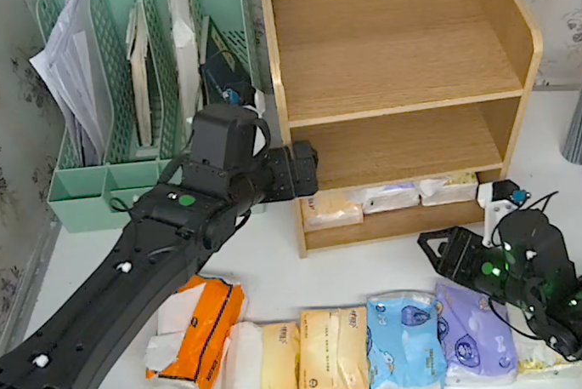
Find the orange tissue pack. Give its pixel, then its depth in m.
(211, 314), 0.857 m
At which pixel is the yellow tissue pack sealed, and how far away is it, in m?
(336, 340), 0.850 m
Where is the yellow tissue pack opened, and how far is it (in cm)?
(264, 368), 82.6 cm
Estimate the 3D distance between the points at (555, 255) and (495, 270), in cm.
9.7
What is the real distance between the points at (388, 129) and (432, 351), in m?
0.32
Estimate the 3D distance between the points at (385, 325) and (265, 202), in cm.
26.5
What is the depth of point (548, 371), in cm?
83.9
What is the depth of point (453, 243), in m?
0.79
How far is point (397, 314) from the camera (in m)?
0.90
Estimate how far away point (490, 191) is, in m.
0.81
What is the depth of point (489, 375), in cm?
83.1
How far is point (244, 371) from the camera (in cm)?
82.9
